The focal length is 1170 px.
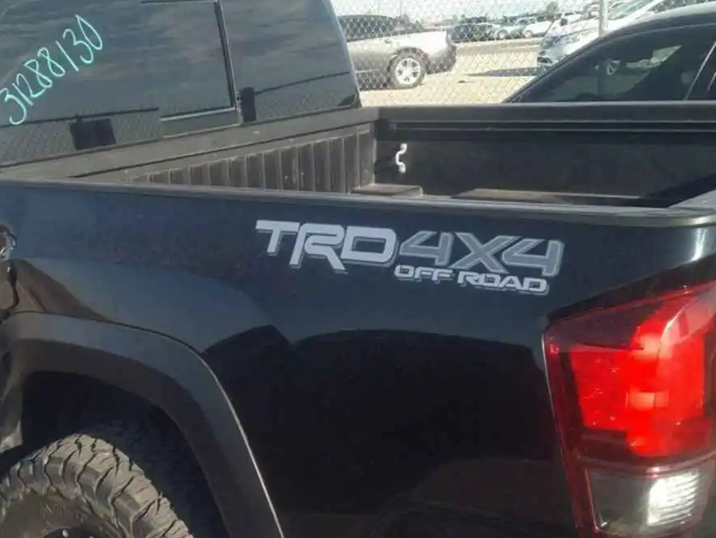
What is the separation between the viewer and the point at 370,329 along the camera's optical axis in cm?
214

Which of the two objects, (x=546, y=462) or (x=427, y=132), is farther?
(x=427, y=132)

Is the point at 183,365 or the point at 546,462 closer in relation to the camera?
the point at 546,462

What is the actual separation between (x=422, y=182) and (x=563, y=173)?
1.82 feet

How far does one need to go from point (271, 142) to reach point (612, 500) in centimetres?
209

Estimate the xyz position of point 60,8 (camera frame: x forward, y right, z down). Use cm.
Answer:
(318, -81, -71)

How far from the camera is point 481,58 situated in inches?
860

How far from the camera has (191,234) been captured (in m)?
2.41

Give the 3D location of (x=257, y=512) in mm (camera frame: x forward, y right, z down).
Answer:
(2357, -203, 494)

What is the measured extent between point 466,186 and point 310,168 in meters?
0.55

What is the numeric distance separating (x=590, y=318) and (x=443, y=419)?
12.6 inches

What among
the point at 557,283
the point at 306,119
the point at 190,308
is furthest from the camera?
the point at 306,119

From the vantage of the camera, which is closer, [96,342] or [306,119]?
[96,342]

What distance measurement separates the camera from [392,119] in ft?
13.8

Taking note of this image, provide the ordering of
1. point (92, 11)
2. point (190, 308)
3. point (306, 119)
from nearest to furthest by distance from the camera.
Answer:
point (190, 308), point (92, 11), point (306, 119)

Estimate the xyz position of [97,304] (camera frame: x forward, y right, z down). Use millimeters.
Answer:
(2534, -570, 77)

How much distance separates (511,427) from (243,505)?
2.12ft

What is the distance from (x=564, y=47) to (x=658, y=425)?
18255 millimetres

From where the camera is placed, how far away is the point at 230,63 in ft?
12.3

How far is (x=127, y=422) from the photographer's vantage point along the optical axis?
8.89 feet

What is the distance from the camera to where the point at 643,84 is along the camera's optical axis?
5.65m

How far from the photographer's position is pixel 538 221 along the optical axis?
2.02 m

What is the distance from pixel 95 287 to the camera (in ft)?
8.34
